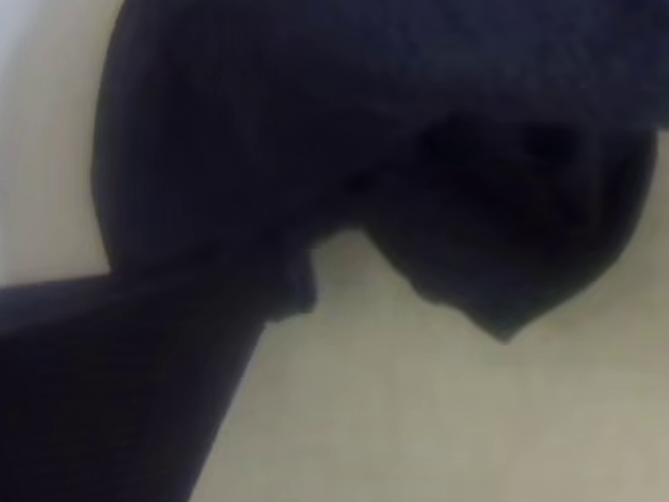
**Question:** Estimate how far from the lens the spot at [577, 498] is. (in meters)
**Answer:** About 0.162 m

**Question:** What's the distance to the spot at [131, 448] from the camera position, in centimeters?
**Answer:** About 8.0 cm

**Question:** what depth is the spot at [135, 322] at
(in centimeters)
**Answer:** About 7.9 cm

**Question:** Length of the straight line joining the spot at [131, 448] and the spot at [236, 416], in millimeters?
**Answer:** About 216 mm

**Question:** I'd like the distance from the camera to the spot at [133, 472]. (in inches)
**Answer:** About 3.2 in

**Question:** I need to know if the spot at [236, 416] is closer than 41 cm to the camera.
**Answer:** Yep

